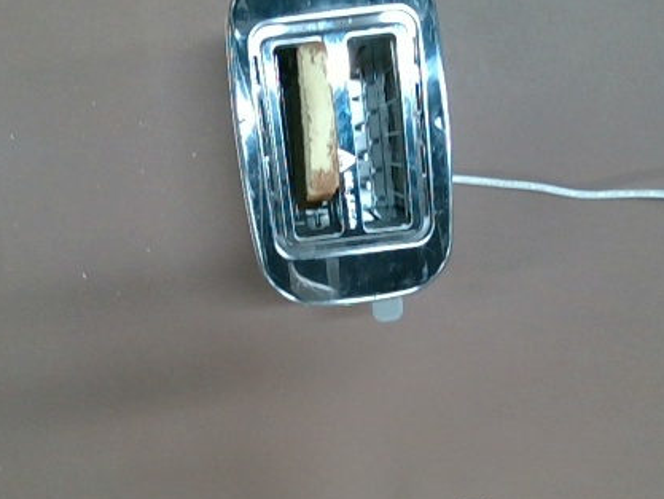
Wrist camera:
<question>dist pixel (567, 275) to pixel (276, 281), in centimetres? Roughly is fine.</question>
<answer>35 centimetres</answer>
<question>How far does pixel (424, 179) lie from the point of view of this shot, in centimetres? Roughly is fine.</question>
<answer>46 centimetres</answer>
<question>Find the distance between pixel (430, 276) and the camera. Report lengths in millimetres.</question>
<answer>472 millimetres</answer>
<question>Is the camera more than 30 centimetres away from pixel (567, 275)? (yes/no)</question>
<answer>yes</answer>
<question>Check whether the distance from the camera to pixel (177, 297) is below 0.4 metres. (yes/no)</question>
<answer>no</answer>
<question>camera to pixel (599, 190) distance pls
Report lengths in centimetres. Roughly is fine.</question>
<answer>65 centimetres</answer>
